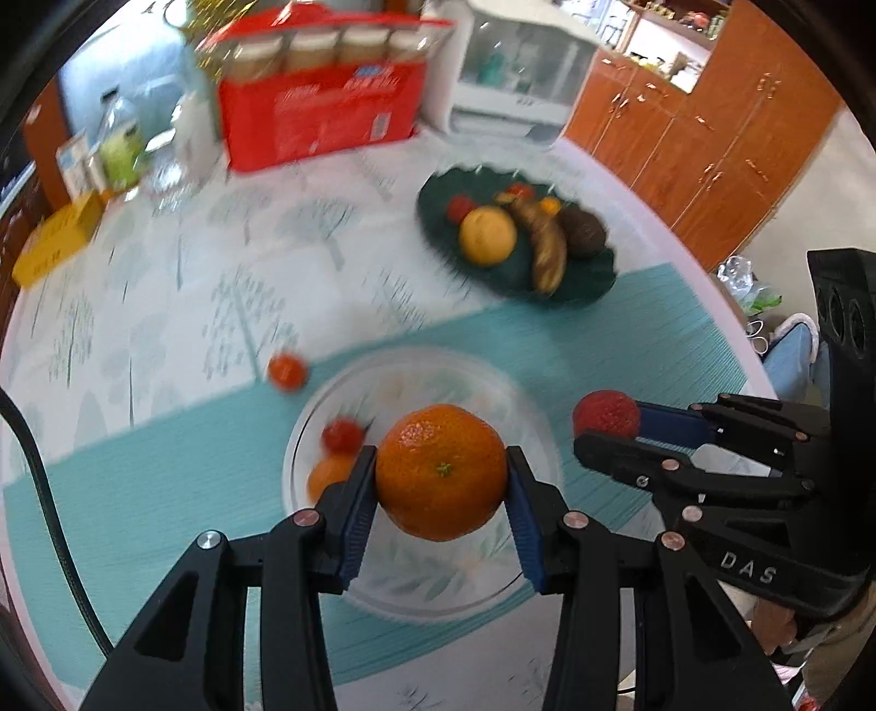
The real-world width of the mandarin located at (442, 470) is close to 4cm.
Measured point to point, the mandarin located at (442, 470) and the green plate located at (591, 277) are 32cm apart.
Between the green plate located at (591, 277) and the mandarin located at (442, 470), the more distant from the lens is the green plate.
